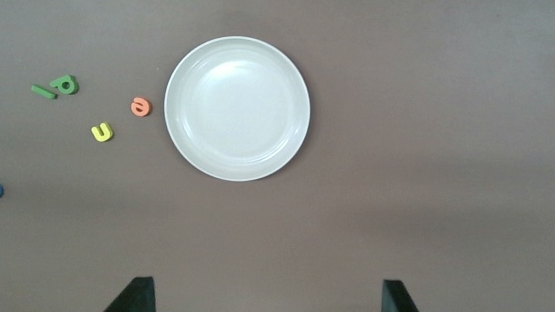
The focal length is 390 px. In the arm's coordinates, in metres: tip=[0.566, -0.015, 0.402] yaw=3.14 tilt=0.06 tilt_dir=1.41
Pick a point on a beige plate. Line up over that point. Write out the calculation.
Beige plate: at (237, 108)
Going straight down, the gripper lands at: (289, 141)
Error right in the image ≈ -0.074 m
Error up in the image ≈ 0.048 m
Image right, in the arm's axes = (cos(yaw), sin(yaw)) = (cos(3.14), sin(3.14)) = (-1.000, 0.002)
Image up, in the arm's axes = (-sin(yaw), cos(yaw)) = (-0.002, -1.000)
Move = error right × image right + error up × image up = -0.074 × (-1.000, 0.002) + 0.048 × (-0.002, -1.000) = (0.074, -0.048) m
Target = tip + move = (0.566, -0.015) + (0.074, -0.048) = (0.640, -0.063) m
Length of the move = √(0.074² + (-0.048)²) = 0.088 m
Lined up already (within 0.02 m)? 0.088 ≥ 0.02, so no
